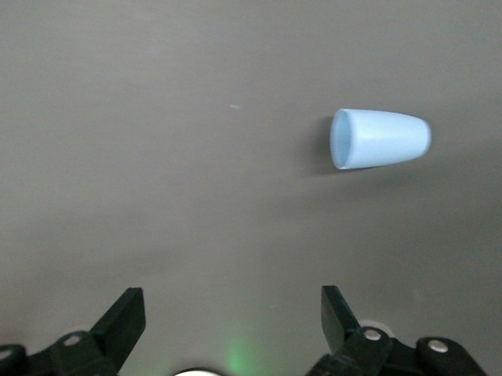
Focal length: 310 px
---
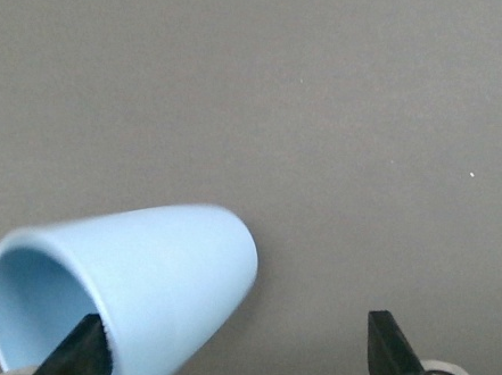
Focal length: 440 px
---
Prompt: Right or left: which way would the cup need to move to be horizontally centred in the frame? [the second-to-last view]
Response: left

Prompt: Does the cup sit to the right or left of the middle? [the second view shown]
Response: left

